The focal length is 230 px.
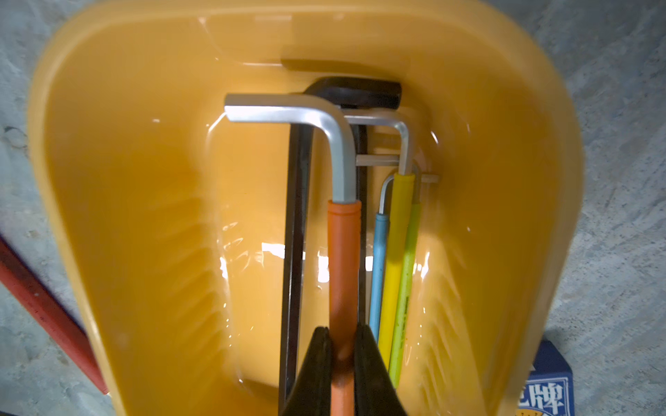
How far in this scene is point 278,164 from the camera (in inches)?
4.89

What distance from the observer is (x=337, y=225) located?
2.94 inches

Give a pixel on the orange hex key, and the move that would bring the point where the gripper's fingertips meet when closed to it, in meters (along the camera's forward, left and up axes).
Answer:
(344, 252), offset (-0.019, -0.003, 0.037)

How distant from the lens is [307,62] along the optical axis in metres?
0.09

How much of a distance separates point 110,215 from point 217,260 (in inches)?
2.51

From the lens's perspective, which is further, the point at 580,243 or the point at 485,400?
the point at 580,243

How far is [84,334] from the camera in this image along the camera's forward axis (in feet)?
0.65

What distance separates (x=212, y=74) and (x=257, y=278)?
0.353ft

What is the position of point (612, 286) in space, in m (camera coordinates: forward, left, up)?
(0.124, -0.147, -0.040)

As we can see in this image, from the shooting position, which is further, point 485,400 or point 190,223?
point 190,223

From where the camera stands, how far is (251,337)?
0.17 m

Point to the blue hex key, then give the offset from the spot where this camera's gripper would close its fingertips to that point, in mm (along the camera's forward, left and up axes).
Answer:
[380,270], offset (30, -24, 19)

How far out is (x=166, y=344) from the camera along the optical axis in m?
0.13

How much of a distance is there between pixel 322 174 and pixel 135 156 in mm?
82

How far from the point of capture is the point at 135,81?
0.08 m

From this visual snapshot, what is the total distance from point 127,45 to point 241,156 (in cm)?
6.1

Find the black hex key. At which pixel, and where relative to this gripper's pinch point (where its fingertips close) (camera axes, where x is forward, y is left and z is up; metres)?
(297, 216), offset (0.010, 0.017, 0.046)

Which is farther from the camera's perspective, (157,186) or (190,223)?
(190,223)

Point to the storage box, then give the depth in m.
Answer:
(119,187), 0.096 m

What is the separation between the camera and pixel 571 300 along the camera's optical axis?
129 mm

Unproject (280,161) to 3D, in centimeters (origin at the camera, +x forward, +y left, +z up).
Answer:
(12.4, 2.9, 2.2)
